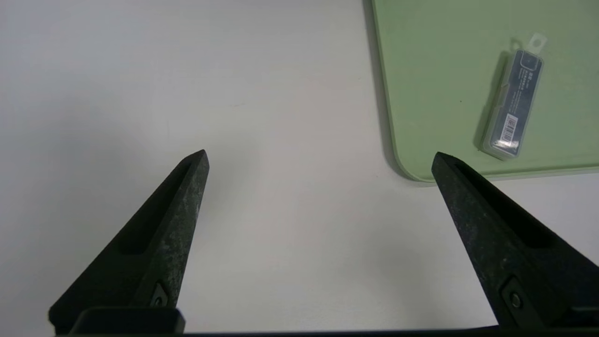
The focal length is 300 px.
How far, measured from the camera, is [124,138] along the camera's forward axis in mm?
283

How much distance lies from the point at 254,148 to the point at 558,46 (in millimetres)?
376

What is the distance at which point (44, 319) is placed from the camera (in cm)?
24.8

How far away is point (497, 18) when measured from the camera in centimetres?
35.2

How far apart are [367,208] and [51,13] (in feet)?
1.209

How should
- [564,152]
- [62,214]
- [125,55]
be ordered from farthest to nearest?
[564,152] > [125,55] > [62,214]

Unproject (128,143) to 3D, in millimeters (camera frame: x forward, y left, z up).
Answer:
(282, 161, 25)

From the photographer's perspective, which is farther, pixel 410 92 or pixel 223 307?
pixel 410 92

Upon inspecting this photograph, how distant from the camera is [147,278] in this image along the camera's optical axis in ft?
0.226

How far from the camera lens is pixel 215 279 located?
26.9 cm

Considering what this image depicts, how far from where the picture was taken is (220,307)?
0.265 m

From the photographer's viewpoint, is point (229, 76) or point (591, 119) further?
point (591, 119)

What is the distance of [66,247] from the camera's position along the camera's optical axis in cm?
26.0

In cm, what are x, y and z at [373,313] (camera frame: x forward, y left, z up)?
(27.8, -6.9, -13.3)

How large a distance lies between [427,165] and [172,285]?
0.928 feet

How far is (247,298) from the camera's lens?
0.881 ft

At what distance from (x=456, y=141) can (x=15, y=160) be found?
1.396ft

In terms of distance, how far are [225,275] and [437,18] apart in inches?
14.10

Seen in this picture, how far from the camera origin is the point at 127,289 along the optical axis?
64 mm

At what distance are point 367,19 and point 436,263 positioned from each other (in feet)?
0.884

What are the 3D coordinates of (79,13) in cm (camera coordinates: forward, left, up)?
(30.1, 22.2, 15.8)

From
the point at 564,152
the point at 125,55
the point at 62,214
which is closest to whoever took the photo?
the point at 62,214

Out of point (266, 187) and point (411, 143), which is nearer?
point (266, 187)
